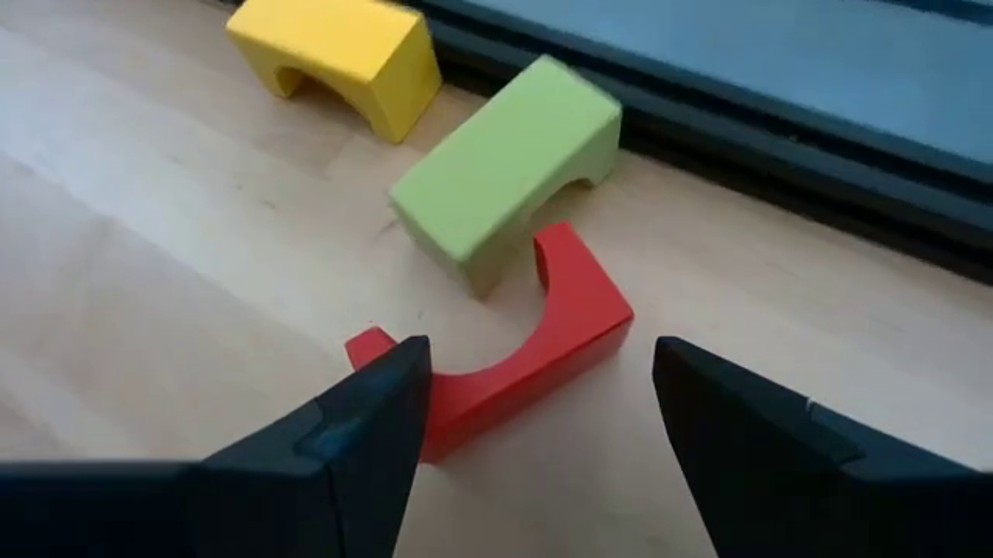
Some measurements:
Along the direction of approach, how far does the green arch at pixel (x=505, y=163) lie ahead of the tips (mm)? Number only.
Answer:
33
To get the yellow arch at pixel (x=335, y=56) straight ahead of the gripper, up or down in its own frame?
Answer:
up
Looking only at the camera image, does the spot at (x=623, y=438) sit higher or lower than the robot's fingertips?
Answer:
lower
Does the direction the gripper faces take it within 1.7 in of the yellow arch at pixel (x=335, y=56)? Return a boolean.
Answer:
false
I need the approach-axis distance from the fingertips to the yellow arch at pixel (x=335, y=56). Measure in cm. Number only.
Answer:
6.5
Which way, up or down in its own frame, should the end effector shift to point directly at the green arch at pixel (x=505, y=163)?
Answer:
up
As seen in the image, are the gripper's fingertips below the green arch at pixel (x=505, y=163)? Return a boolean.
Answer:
true
